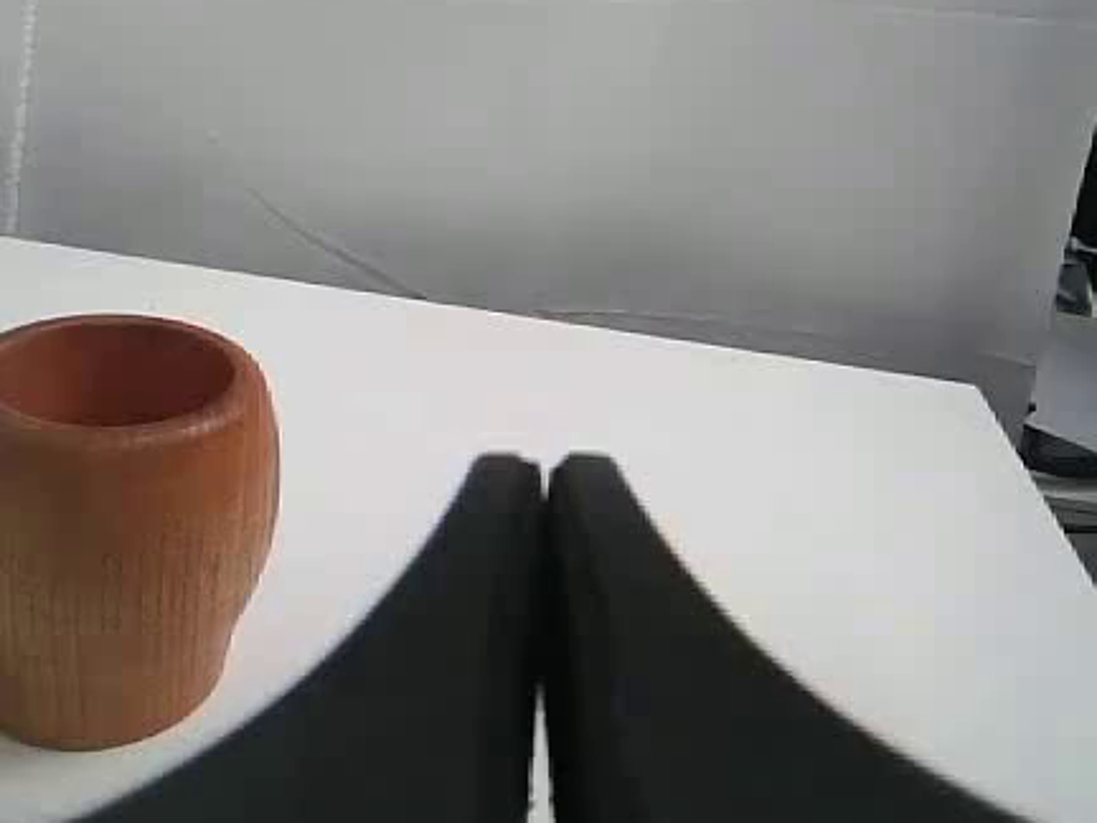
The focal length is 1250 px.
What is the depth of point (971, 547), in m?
0.568
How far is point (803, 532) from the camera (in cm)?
56.1
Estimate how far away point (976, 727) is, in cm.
45.4
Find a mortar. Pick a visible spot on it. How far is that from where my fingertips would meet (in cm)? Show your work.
Where the fingertips would meet: pixel (542, 612), depth: about 12.0 cm
Mortar: pixel (100, 524), depth: about 35.1 cm
Forward = object depth - fingertip depth = 35.1 - 12.0 = 23.1 cm
Right of the fingertips: about -12.0 cm
Down from the fingertips: about 4.0 cm
Total distance = sqrt(forward^2 + right^2 + down^2) = sqrt(23.1^2 + (-12.0)^2 + 4.0^2) = 26.3 cm
